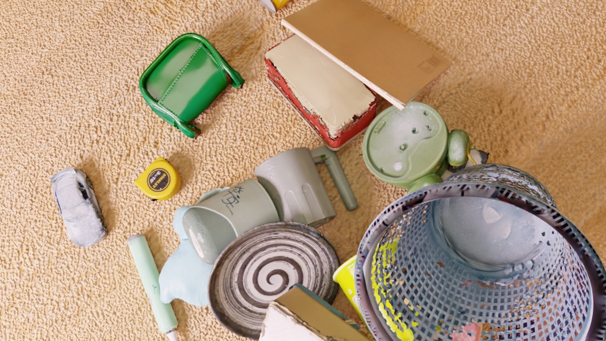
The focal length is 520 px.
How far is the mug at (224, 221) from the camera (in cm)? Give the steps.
Edges: (190, 243), (267, 192)
Actual size ≈ 12.3 cm
Apparent size = √((267 − 190)² + (243 − 192)²) = 92 px
Depth = focal length × actual size ÷ apparent size = 520 × 12.3 ÷ 92 = 69.5 cm
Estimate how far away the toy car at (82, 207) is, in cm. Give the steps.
Edges: (64, 169), (91, 245)
Actual size ≈ 12.0 cm
Apparent size = √((91 − 64)² + (245 − 169)²) = 81 px
Depth = focal length × actual size ÷ apparent size = 520 × 12.0 ÷ 81 = 77.0 cm
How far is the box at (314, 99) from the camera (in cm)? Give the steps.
Edges: (281, 41), (363, 131)
Actual size ≈ 17.0 cm
Apparent size = √((363 − 281)² + (131 − 41)²) = 122 px
Depth = focal length × actual size ÷ apparent size = 520 × 17.0 ÷ 122 = 72.5 cm
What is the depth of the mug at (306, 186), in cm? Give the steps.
Edges: (271, 199), (342, 167)
Actual size ≈ 10.8 cm
Apparent size = √((342 − 271)² + (199 − 167)²) = 78 px
Depth = focal length × actual size ÷ apparent size = 520 × 10.8 ÷ 78 = 72.0 cm
